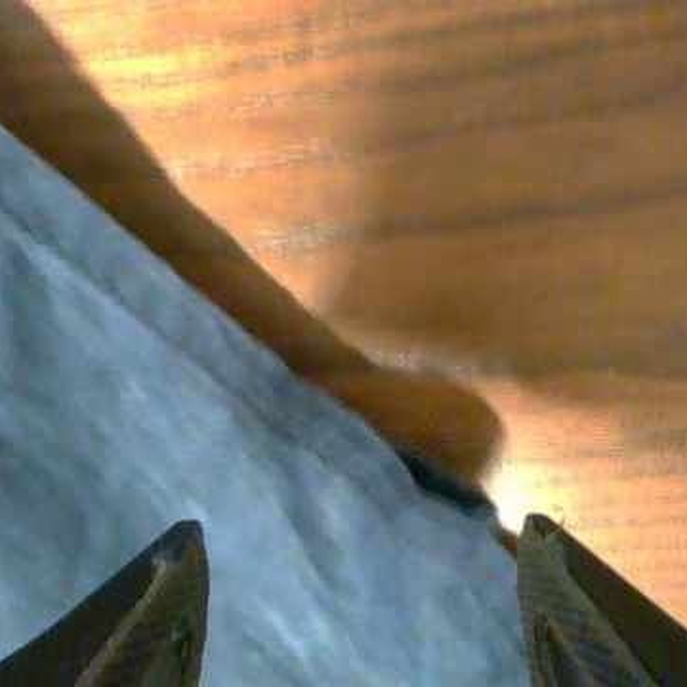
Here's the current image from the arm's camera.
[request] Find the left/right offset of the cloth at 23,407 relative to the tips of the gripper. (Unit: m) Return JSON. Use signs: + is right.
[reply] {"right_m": -0.076}
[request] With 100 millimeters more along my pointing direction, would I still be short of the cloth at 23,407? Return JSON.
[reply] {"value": false}
